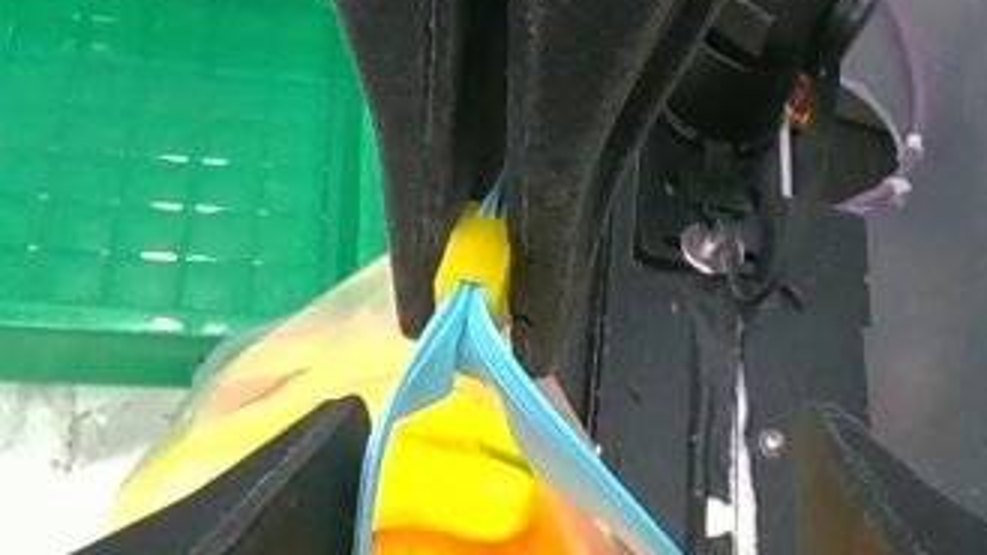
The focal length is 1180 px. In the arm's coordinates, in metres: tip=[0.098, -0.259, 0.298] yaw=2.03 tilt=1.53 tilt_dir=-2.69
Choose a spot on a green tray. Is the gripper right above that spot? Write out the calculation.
Green tray: pixel (13, 109)
Where the gripper would land: (568, 459)
Offset right in the image ≈ -0.197 m
Offset up in the image ≈ 0.280 m
Image right, in the arm's axes = (cos(yaw), sin(yaw)) = (cos(2.03), sin(2.03)) = (-0.443, 0.896)
Image up, in the arm's axes = (-sin(yaw), cos(yaw)) = (-0.896, -0.443)
Move = offset right × image right + offset up × image up = -0.197 × (-0.443, 0.896) + 0.280 × (-0.896, -0.443) = (-0.164, -0.301) m
New position = tip + move = (0.098, -0.259) + (-0.164, -0.301) = (-0.066, -0.560) m
Distance to move = √((-0.164)² + (-0.301)²) = 0.343 m
Lined up (within 0.02 m)? 0.343 ≥ 0.02, so no
